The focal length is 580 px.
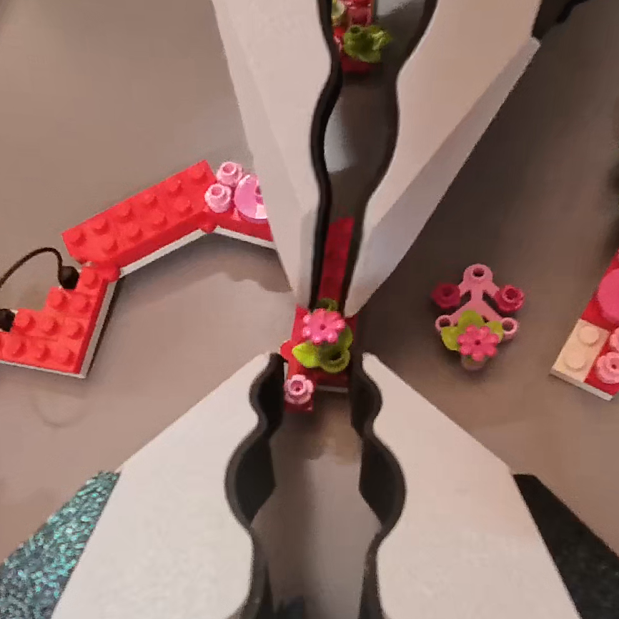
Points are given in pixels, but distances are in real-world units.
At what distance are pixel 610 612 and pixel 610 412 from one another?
86mm

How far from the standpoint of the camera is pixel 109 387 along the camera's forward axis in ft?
0.54

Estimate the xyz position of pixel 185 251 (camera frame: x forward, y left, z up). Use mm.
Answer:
(185, 39, 16)

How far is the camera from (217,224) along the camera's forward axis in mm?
175

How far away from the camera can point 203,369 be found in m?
0.16

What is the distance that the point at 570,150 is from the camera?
0.605 feet

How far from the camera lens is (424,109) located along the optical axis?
4.79 inches

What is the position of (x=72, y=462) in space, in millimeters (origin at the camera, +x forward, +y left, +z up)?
(155, 66, -44)

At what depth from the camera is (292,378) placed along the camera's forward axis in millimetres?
144

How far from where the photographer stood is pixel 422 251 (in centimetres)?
17.4

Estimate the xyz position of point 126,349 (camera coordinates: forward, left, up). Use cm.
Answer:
(17.1, 5.4, -1.4)

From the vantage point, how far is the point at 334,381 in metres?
0.15

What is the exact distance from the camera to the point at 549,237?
0.559 feet
